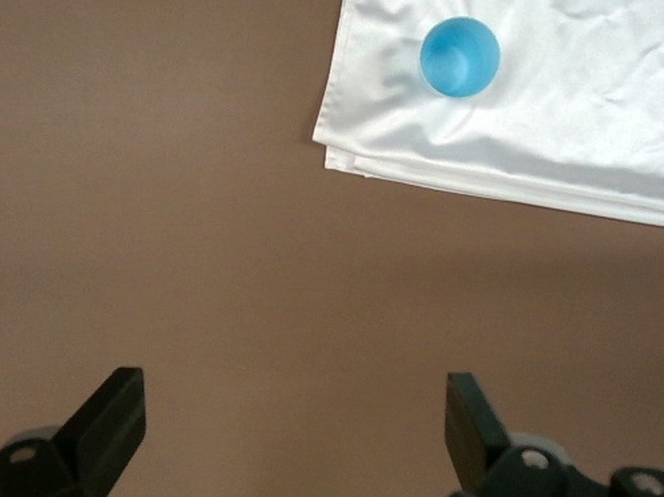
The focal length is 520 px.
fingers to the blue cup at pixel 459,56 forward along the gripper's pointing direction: 33.9 centimetres
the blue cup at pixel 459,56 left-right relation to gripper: right
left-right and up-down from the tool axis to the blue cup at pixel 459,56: right: 13.3 centimetres and up: 17.0 centimetres
